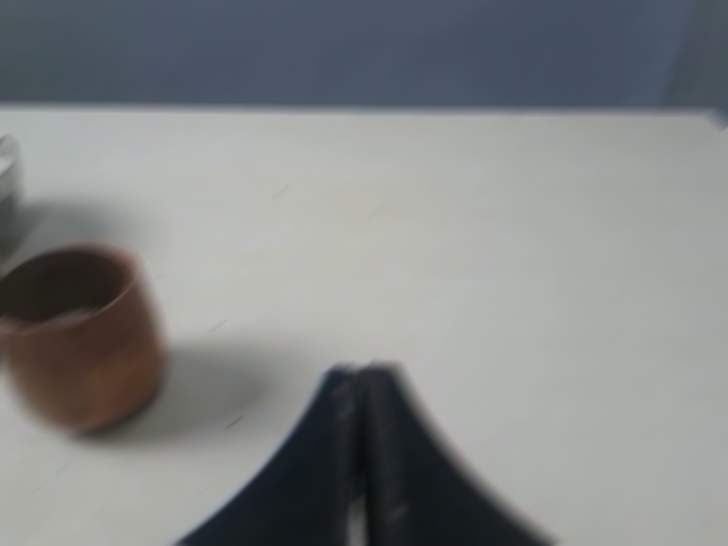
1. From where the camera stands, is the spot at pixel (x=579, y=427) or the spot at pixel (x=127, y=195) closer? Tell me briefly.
I'd say the spot at pixel (x=579, y=427).
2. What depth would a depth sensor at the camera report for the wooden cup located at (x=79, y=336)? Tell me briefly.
About 28.2 centimeters from the camera.
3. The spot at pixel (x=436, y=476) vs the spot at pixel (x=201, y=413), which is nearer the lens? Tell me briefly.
The spot at pixel (x=436, y=476) is closer to the camera.
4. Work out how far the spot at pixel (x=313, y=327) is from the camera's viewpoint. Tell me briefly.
I'd estimate 38.9 centimeters.
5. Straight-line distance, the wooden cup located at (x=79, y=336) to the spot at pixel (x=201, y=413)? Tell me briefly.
8.2 centimeters
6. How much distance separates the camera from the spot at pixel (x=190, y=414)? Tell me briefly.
Maybe 33.5 centimeters.
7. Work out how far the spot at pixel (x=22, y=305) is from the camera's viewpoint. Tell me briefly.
I'd estimate 32.0 centimeters.
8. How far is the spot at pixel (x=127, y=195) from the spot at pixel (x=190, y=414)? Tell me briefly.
Close to 25.3 centimeters.
